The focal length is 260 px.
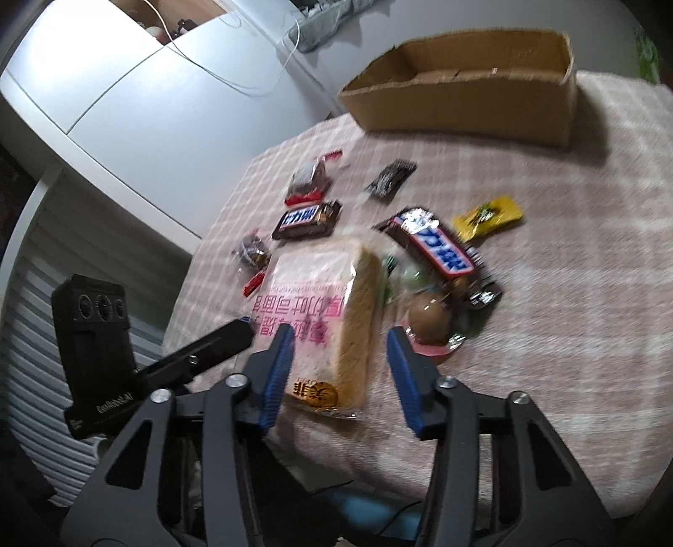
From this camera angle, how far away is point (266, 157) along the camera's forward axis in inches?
19.00

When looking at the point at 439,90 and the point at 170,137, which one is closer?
the point at 439,90

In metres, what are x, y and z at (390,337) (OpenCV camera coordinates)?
(0.023, 0.031, 0.108)

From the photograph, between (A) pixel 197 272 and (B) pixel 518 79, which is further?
(A) pixel 197 272

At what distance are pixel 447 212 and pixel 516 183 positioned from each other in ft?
0.199

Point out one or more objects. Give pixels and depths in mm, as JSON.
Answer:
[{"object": "empty cardboard box", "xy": [463, 101], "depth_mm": 164}]

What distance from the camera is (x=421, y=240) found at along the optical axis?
141 mm

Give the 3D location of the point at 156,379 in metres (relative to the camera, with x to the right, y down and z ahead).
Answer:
(-0.091, 0.057, 0.097)

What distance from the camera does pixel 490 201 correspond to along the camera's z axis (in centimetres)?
15.3

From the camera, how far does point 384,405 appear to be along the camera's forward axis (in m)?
0.133

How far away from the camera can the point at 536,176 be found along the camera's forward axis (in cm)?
14.2

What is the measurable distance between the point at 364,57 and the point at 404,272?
0.733 meters

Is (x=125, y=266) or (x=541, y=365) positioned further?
(x=125, y=266)

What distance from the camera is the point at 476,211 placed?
6.18 inches

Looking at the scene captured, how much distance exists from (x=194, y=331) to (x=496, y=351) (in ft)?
1.135

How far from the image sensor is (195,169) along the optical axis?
0.461 meters

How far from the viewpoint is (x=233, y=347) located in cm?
13.1

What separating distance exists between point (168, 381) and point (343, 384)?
9.5 centimetres
